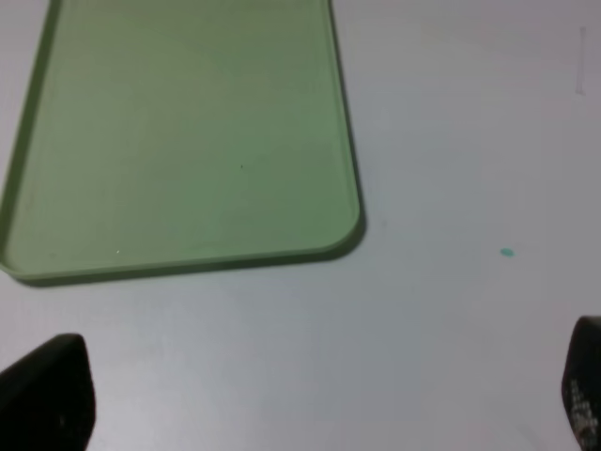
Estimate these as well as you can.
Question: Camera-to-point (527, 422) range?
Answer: 33.4 centimetres.

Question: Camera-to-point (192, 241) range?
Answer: 41.1 centimetres.

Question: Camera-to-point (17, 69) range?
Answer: 52.4 centimetres.

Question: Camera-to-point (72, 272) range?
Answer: 39.5 centimetres.

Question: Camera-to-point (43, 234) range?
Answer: 42.2 centimetres.

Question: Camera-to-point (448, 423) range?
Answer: 33.6 centimetres.

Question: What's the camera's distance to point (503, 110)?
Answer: 46.6 centimetres.

